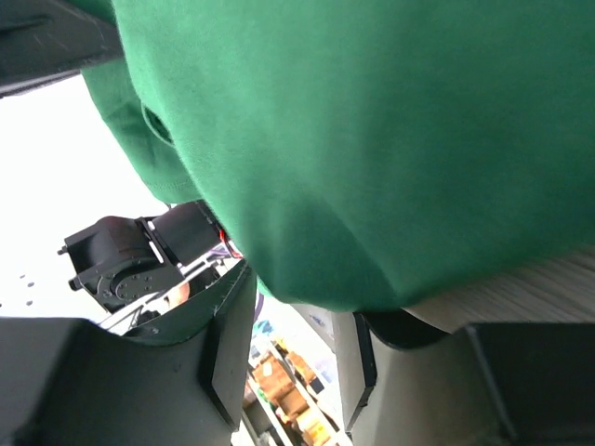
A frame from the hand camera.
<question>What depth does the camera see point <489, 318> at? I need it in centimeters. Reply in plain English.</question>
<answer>About 8.0 centimetres from the camera.</answer>
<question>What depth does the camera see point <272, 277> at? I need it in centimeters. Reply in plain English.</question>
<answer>About 11.2 centimetres from the camera.</answer>
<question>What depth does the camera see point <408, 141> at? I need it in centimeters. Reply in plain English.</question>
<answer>About 6.2 centimetres from the camera.</answer>
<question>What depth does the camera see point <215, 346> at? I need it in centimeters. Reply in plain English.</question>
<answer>About 7.6 centimetres from the camera.</answer>
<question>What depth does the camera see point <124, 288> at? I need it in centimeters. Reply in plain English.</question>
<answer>About 33.6 centimetres from the camera.</answer>
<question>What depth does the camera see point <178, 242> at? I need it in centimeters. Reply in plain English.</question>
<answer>About 37.1 centimetres from the camera.</answer>
